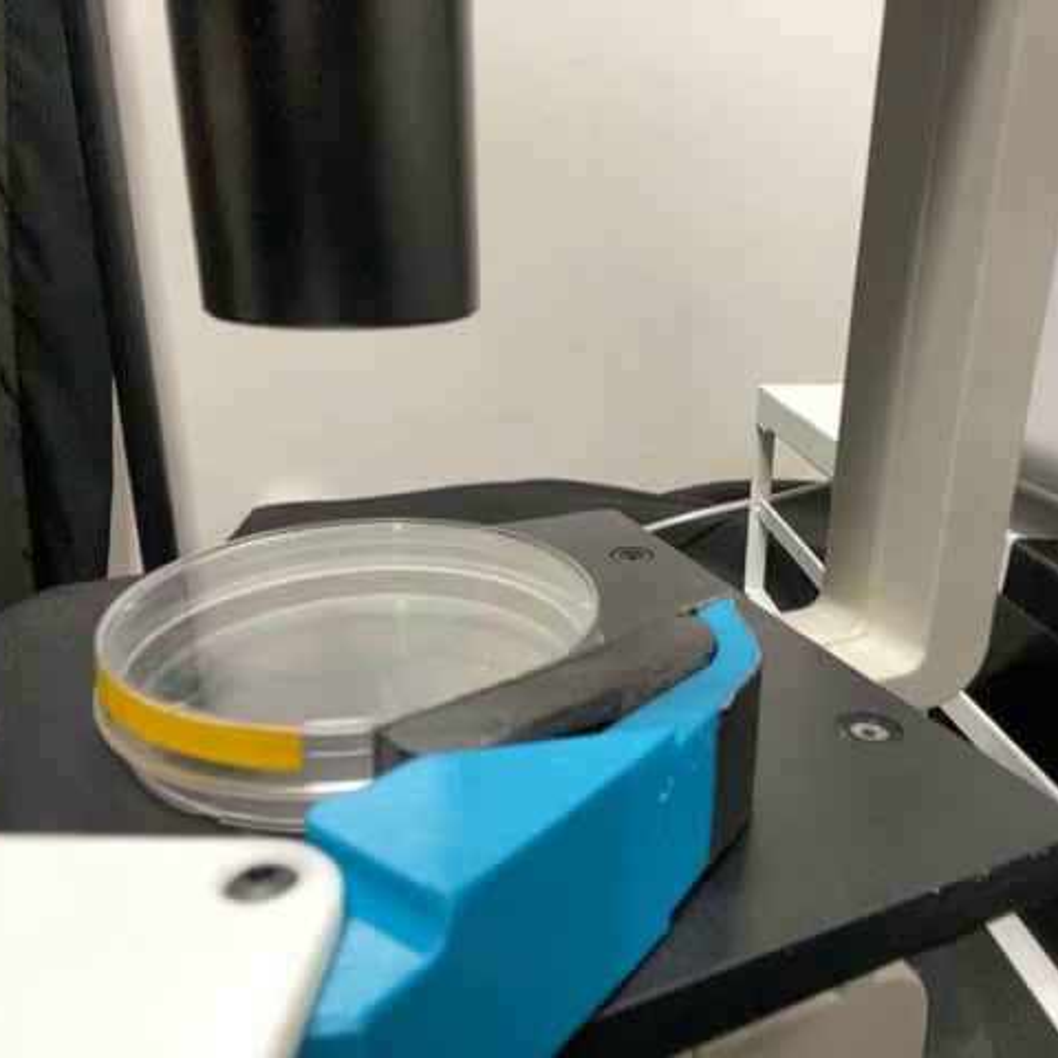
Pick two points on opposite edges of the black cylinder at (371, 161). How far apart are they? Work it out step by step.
Real span: about 4.0 cm
Endpoints: (186, 167), (473, 158)
Span in pixels = sqrt((473 - 186)^2 + (167 - 158)^2) = 287 px
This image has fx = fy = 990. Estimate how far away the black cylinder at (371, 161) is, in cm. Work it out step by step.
Distance from the camera = focal length * real span / span in pixels = 990 * 4.0 / 287 = 13.8 cm
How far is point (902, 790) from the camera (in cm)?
17.7
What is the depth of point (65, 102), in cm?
91.8
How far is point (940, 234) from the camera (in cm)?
21.8
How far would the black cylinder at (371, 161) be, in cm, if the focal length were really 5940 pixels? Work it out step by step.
Distance from the camera = focal length * real span / span in pixels = 5940 * 4.0 / 287 = 82.8 cm
